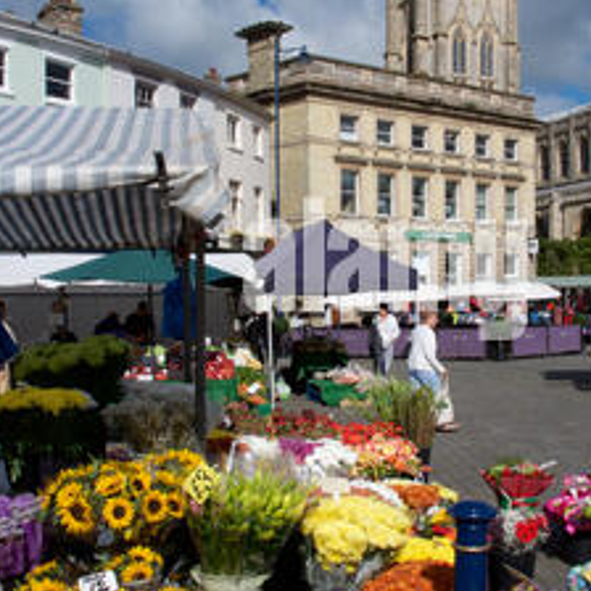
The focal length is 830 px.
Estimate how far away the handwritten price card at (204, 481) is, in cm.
402.7
